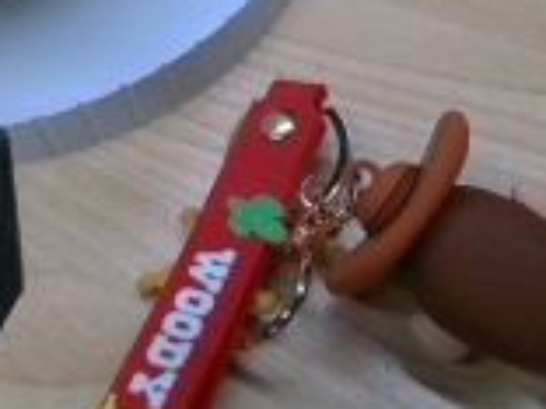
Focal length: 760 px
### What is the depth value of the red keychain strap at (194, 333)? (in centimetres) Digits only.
14.1

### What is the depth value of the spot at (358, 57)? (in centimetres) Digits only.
18.5

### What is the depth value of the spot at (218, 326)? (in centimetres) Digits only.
14.1

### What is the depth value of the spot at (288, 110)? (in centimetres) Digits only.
16.3

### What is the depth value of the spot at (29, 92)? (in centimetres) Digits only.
16.9

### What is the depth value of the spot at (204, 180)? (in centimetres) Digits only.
17.2

